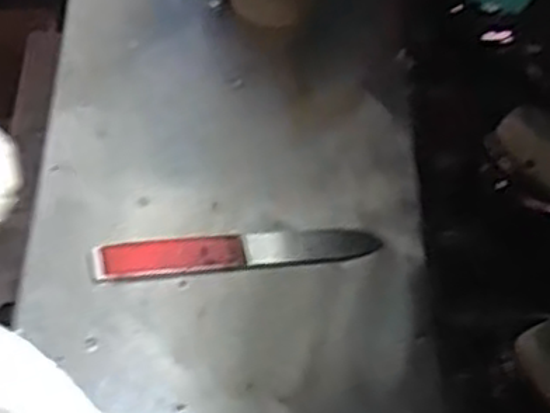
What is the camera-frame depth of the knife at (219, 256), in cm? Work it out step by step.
Edges: (92, 265), (381, 239)
Physical size across the line of sight ≈ 16.6 cm
Size in pixels = √((381 − 92)² + (265 − 239)²) = 290 px
Focal length ≈ 920 px
Depth = focal length × physical size ÷ size in pixels = 920 × 16.6 ÷ 290 = 52.7 cm
